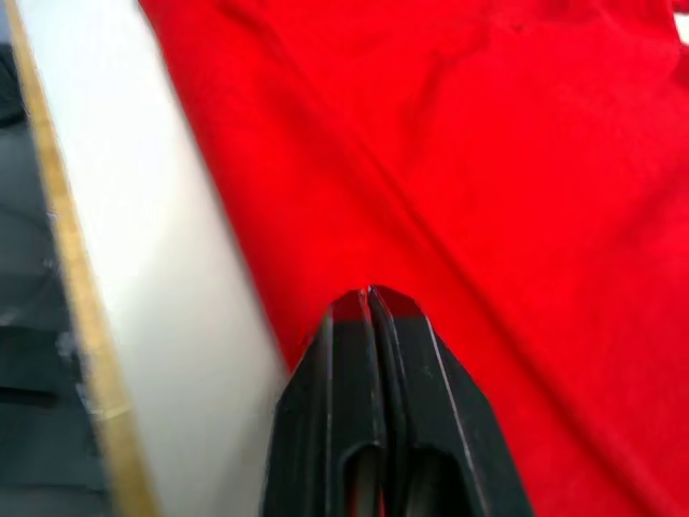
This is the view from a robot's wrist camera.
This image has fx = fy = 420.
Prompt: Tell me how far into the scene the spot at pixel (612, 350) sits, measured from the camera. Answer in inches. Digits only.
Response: 4.5

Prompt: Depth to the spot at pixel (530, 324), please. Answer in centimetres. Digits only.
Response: 11.4

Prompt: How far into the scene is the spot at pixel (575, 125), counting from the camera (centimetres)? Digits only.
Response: 17.1

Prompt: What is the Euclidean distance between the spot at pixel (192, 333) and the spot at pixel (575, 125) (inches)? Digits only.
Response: 6.5

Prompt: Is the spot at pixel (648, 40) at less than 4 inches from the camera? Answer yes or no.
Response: No.

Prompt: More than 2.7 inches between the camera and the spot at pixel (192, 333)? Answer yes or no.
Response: Yes.

